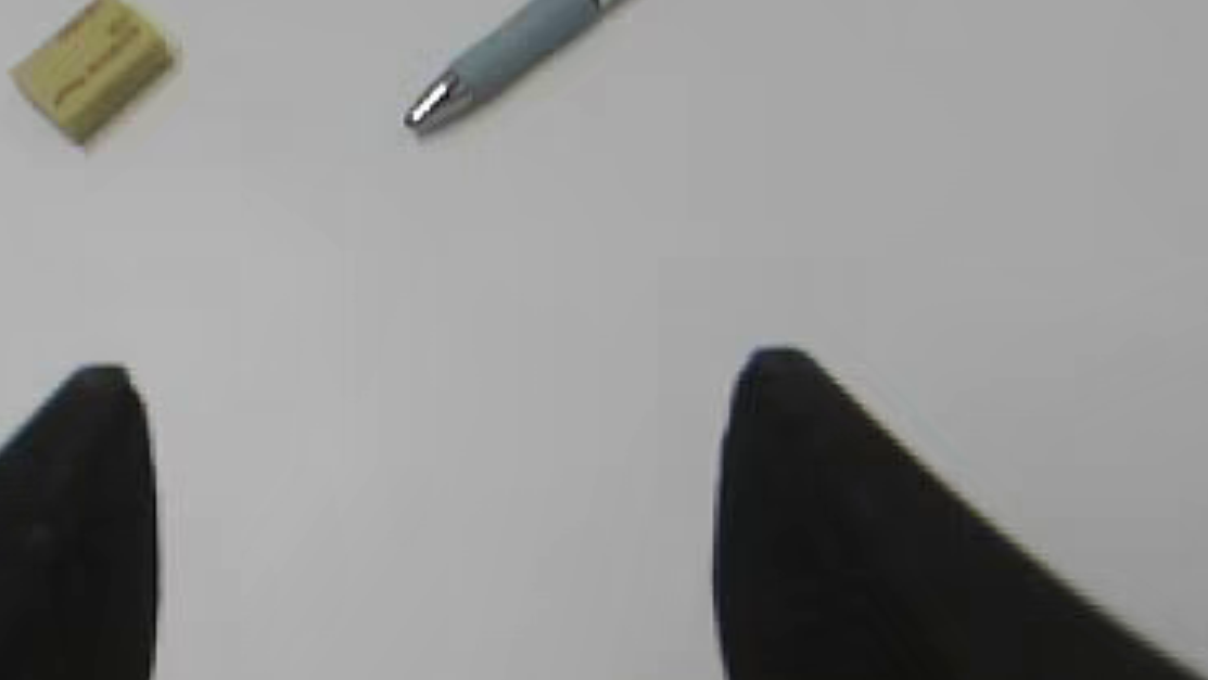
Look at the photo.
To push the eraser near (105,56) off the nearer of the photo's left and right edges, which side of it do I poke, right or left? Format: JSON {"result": "right"}
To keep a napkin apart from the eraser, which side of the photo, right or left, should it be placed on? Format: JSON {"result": "right"}
